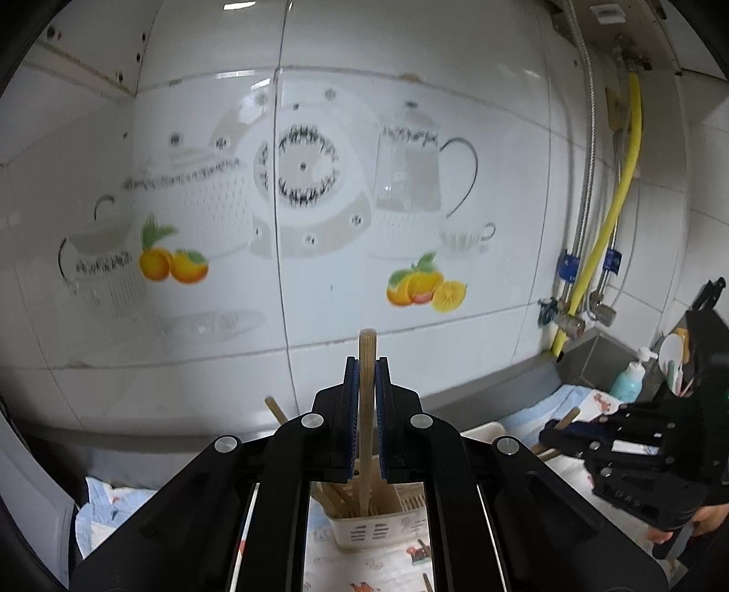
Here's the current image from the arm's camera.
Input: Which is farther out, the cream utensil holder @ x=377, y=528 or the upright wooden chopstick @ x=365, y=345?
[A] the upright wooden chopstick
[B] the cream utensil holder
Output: [B] the cream utensil holder
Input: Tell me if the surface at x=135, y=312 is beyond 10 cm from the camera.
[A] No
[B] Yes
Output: [B] Yes
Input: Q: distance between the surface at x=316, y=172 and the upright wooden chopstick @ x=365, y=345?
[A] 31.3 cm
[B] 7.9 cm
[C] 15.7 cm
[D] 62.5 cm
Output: [C] 15.7 cm
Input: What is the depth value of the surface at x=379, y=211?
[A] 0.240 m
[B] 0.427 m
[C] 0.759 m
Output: [A] 0.240 m
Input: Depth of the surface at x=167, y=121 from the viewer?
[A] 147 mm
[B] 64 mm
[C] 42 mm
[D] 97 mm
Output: [A] 147 mm
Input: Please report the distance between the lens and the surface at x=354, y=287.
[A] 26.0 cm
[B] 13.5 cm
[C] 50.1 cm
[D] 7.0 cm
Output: [A] 26.0 cm
